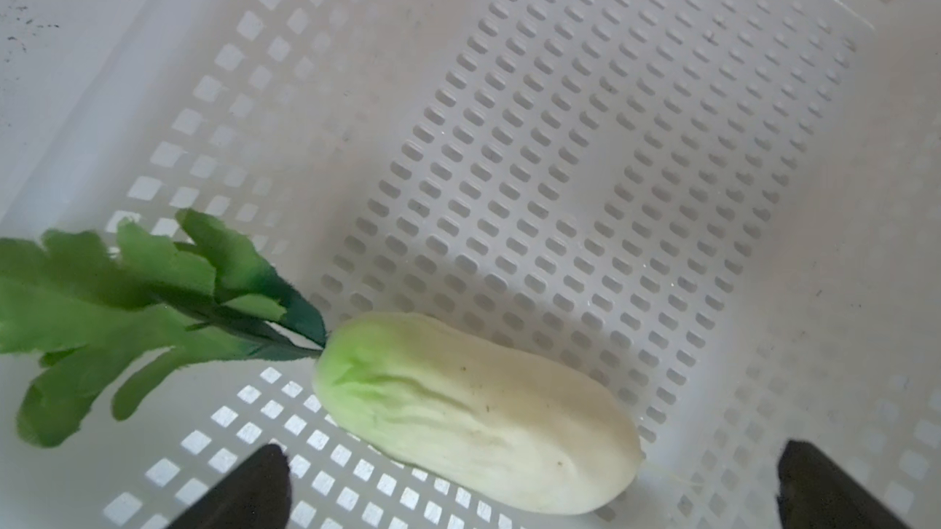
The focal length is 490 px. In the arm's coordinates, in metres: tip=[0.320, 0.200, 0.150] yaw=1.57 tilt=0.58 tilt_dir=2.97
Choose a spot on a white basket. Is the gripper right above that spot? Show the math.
White basket: pixel (694, 76)
Spot straight below the gripper: (503, 361)
Offset right in the picture ≈ 0.099 m
Offset up in the picture ≈ 0.121 m
Picture right, in the arm's axes = (cos(yaw), sin(yaw)) = (cos(1.57), sin(1.57)) = (0.001, 1.000)
Picture up, in the arm's axes = (-sin(yaw), cos(yaw)) = (-1.000, 0.001)
Move = offset right × picture right + offset up × picture up = 0.099 × (0.001, 1.000) + 0.121 × (-1.000, 0.001) = (-0.121, 0.099) m
Goal = tip + move = (0.320, 0.200) + (-0.121, 0.099) = (0.199, 0.299) m
Distance to move = √((-0.121)² + 0.099²) = 0.156 m
Lined up (within 0.02 m)? 0.156 ≥ 0.02, so no
